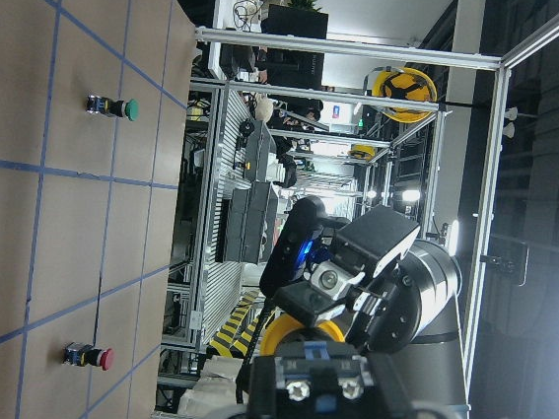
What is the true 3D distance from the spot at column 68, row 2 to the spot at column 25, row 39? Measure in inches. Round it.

It's about 5 inches.

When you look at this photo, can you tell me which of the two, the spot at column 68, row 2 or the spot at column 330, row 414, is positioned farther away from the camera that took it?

The spot at column 68, row 2 is the farther one.

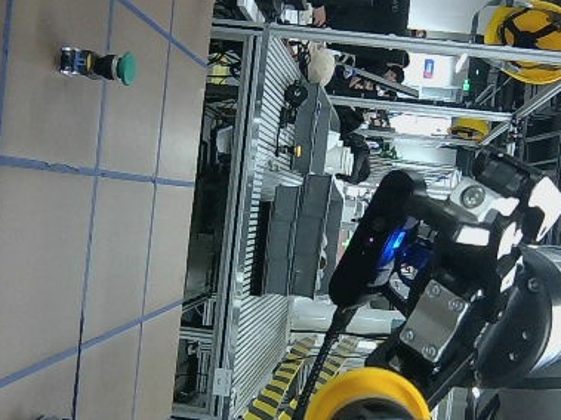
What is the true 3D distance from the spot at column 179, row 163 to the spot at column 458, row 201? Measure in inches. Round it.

It's about 42 inches.

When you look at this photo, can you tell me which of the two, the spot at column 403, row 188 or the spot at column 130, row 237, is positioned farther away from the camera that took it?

The spot at column 130, row 237 is the farther one.

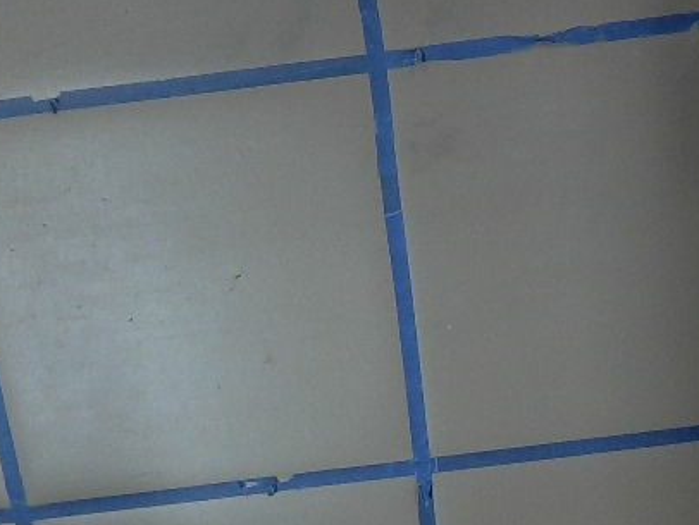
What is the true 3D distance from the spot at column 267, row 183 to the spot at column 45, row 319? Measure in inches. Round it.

It's about 6 inches.

